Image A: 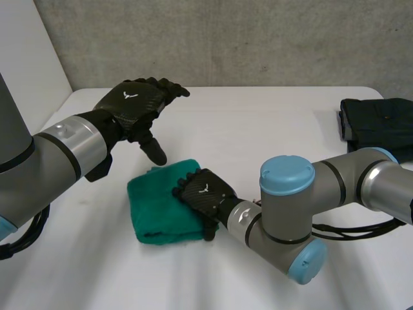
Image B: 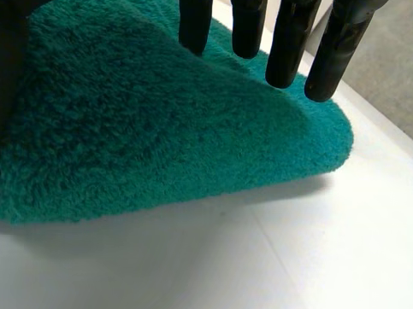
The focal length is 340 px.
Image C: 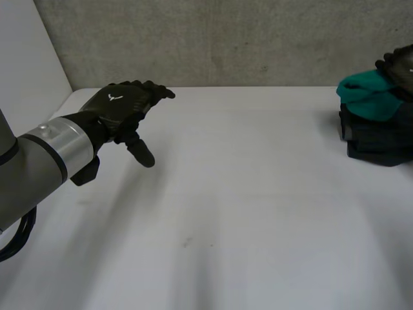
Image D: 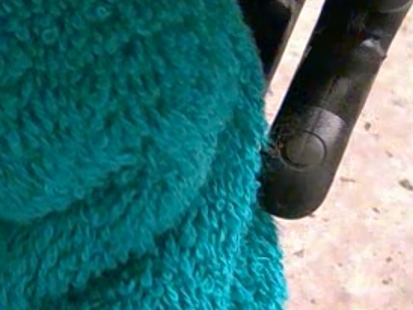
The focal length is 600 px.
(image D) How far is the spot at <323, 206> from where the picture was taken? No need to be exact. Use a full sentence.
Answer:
The camera is separated from the spot at <323, 206> by 482 millimetres.
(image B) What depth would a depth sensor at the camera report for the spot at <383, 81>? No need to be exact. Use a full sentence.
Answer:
From the look of it, the spot at <383, 81> is 695 millimetres from the camera.
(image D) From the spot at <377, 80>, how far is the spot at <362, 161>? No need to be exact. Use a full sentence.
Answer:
distance from the spot at <377, 80> to the spot at <362, 161> is roughly 78 millimetres
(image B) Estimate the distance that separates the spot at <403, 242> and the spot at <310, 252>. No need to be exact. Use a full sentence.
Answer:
The real-world distance between the spot at <403, 242> and the spot at <310, 252> is approximately 105 millimetres.
